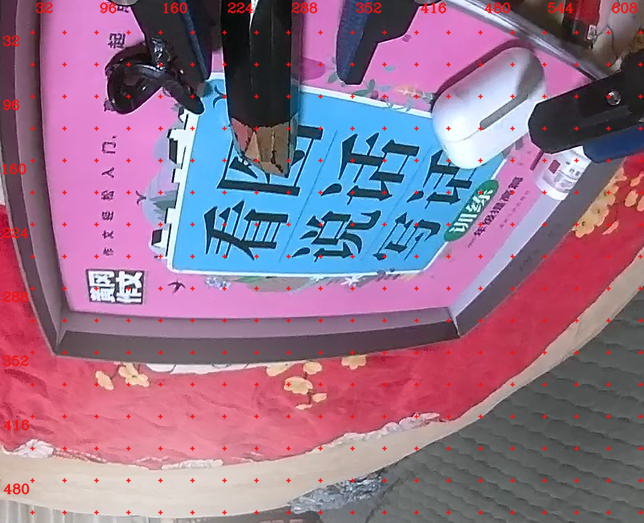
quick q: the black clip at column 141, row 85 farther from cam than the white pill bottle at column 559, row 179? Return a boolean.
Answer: False
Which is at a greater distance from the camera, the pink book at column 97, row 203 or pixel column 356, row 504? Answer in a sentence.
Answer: That's pixel column 356, row 504.
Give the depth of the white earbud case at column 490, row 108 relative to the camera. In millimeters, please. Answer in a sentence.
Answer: The camera is 150 mm from the white earbud case at column 490, row 108.
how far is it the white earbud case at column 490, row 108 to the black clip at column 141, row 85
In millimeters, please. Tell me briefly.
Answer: Close to 132 mm.
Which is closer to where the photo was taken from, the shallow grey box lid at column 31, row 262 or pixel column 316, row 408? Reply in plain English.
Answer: Looks like the shallow grey box lid at column 31, row 262.
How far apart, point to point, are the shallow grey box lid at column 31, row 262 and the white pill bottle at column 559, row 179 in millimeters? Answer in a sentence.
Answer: That's roughly 270 mm.
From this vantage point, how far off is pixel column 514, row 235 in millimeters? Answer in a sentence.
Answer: I'd estimate 276 mm.
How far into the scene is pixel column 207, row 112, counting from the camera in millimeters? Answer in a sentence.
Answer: It's about 139 mm away.
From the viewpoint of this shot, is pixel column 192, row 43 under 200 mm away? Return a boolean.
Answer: True
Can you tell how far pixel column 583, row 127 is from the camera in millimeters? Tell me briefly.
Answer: Somewhere near 112 mm.
